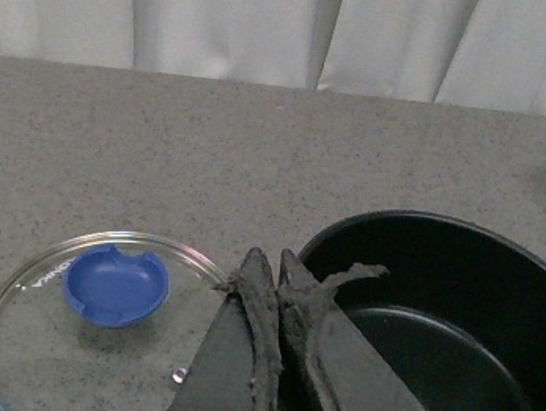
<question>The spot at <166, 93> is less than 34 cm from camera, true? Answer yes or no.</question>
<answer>No.</answer>
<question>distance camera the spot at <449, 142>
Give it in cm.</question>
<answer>Roughly 62.8 cm.</answer>
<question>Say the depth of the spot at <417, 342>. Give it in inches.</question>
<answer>Roughly 16.6 in.</answer>
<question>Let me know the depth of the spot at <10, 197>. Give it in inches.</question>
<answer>Roughly 18.9 in.</answer>
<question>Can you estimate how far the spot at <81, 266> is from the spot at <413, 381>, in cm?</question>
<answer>Roughly 21.3 cm.</answer>
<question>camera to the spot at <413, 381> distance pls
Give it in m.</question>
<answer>Roughly 0.402 m.</answer>
